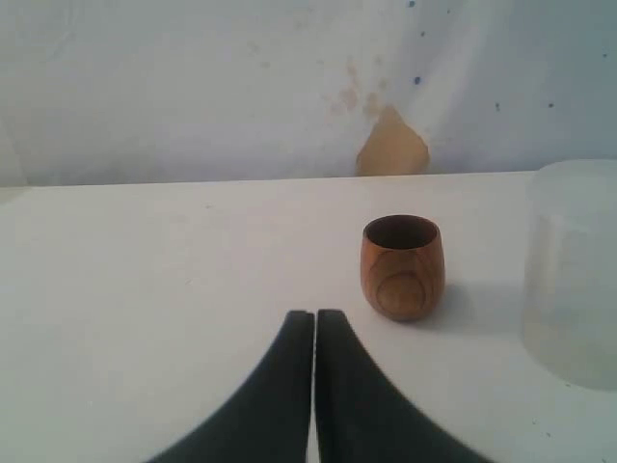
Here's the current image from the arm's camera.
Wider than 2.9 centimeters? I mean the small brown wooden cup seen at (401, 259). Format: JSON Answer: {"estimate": true}
